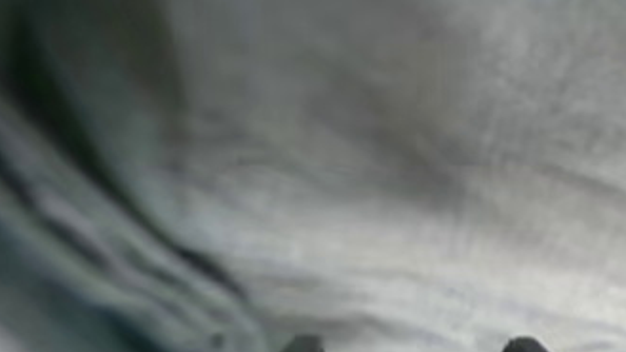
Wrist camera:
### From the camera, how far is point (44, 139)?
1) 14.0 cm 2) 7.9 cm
1

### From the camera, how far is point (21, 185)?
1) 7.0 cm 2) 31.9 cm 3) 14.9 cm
3

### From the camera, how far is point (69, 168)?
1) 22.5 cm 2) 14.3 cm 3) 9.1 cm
2

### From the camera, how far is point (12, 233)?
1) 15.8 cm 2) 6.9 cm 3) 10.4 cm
1

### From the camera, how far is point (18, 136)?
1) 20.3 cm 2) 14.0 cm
2

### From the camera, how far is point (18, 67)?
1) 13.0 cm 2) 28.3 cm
1

